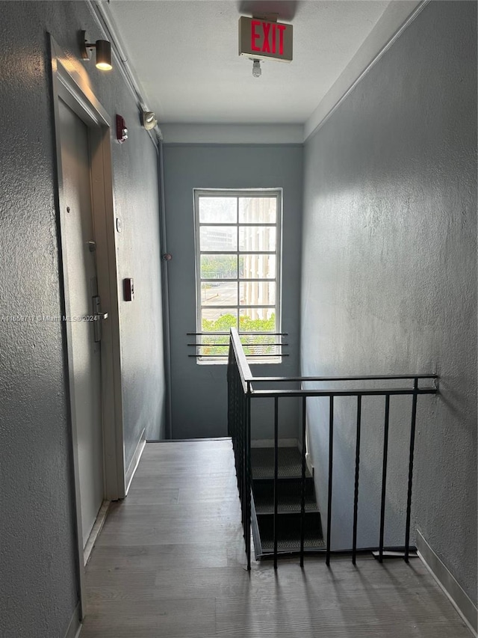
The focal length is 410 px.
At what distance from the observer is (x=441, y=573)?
1.62 m

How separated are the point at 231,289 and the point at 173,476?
2.42 meters

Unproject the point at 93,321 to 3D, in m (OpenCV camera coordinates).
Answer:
(-0.74, 0.02, 2.11)

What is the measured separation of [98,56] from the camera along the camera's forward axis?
67.2 inches

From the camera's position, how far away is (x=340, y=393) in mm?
1750

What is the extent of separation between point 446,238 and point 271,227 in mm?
3047

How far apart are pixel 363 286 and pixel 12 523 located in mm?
2159

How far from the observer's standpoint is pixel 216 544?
1947 mm

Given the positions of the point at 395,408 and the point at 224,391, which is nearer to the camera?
the point at 395,408

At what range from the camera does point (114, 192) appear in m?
2.21

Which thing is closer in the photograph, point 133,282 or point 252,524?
point 252,524

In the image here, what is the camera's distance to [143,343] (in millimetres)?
3146

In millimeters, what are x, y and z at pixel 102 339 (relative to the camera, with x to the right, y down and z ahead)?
(-732, 108, 2215)

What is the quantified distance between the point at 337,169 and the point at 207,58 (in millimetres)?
1175

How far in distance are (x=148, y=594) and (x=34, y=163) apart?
161 cm

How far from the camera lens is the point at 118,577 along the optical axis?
172cm

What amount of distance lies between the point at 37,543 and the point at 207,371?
3432mm

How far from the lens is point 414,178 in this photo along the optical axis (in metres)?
1.87

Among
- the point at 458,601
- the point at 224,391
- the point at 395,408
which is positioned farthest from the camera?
the point at 224,391

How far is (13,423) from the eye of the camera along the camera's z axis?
3.40 feet

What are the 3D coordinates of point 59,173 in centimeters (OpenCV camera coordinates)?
(-60, -48, 138)

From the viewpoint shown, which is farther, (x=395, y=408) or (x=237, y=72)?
(x=237, y=72)

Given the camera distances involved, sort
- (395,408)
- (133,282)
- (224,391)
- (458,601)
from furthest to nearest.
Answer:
(224,391), (133,282), (395,408), (458,601)
